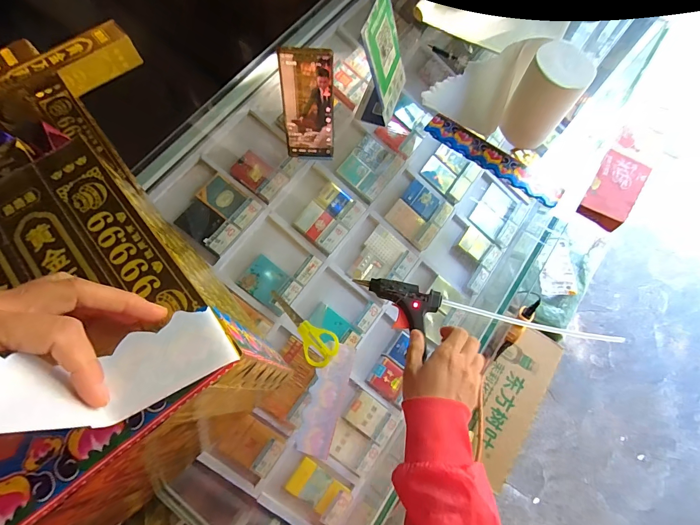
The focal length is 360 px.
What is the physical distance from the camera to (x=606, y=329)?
1.315m

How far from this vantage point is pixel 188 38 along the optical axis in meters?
1.332

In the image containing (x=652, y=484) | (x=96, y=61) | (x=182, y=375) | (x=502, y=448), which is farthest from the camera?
(x=652, y=484)

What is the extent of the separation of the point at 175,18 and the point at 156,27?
87 millimetres

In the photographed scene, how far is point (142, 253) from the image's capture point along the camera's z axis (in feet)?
0.854

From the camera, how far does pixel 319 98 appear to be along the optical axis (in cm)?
50.5

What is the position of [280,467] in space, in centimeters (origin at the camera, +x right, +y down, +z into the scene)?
(-11.2, 33.3, 58.2)

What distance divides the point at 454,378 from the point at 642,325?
4.349 feet

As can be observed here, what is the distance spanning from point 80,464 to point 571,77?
0.642 metres

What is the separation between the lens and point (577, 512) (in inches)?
43.75

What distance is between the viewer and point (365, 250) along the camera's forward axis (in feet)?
2.203

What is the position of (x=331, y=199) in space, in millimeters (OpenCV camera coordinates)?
(-33, -115, 651)

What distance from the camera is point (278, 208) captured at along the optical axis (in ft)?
2.093

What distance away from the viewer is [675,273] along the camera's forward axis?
4.354ft

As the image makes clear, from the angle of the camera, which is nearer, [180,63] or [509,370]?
[509,370]

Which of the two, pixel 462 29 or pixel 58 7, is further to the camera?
pixel 58 7

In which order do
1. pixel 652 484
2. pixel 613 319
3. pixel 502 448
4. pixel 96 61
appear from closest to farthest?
1. pixel 96 61
2. pixel 502 448
3. pixel 652 484
4. pixel 613 319

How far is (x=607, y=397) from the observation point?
4.025 ft

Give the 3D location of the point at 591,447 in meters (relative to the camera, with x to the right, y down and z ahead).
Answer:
(0.791, 0.608, 1.174)

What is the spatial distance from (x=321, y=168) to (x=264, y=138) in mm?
117

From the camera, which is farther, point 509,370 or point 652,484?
point 652,484

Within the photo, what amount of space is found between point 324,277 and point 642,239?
4.575ft

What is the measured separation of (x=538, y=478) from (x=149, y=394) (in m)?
1.347
